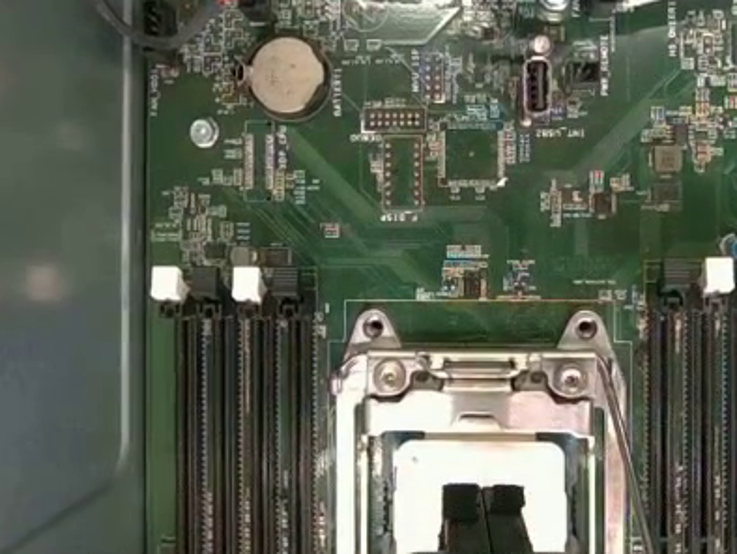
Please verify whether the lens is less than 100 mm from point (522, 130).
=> no
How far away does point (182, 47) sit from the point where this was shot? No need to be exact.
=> 204 mm
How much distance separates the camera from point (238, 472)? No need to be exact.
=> 205 mm
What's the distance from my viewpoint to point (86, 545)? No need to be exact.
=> 187 mm
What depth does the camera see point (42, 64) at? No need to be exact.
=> 163 mm
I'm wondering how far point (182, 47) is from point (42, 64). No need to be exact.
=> 48 mm
